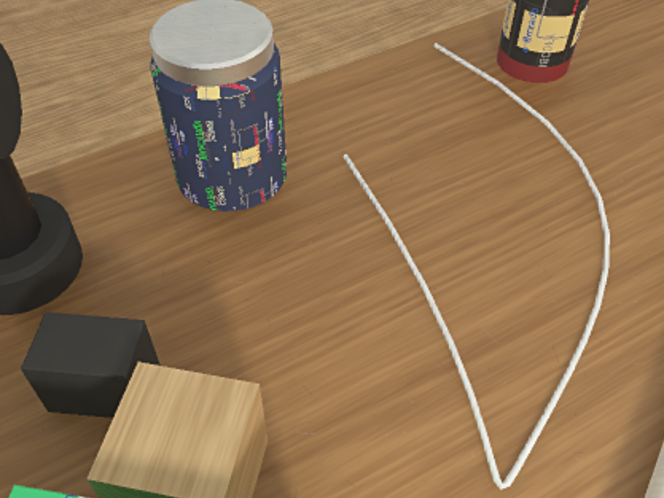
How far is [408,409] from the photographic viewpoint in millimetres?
386

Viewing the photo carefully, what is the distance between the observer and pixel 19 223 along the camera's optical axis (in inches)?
15.87

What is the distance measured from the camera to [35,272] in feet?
1.340

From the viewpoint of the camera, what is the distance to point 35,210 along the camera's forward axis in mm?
429

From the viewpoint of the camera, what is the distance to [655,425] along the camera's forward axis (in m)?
0.380

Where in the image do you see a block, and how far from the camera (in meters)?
[86, 361], 0.352 meters

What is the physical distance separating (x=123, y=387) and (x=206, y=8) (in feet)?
0.747

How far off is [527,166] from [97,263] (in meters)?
0.303

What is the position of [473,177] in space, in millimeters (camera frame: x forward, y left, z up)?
(506, -100, 50)

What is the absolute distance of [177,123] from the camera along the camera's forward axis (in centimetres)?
42.9

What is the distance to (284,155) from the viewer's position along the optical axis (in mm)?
481

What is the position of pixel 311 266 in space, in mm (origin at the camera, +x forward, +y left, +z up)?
(452, 13, -11)

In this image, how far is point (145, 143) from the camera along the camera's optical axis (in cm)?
52.9
